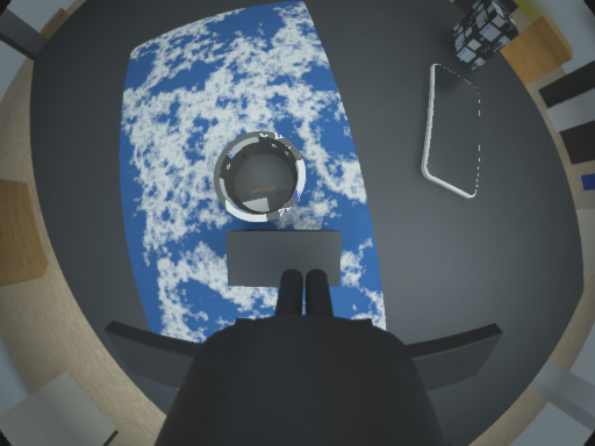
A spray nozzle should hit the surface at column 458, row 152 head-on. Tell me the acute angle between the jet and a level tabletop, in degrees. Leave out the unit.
90
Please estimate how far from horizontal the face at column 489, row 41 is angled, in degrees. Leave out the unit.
90
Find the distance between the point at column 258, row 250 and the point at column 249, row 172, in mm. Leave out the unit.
68
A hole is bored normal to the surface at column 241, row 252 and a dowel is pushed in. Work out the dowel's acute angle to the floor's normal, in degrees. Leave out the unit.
0
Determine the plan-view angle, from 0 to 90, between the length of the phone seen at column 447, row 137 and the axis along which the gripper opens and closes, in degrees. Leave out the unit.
73
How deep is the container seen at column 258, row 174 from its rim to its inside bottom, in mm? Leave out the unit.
29
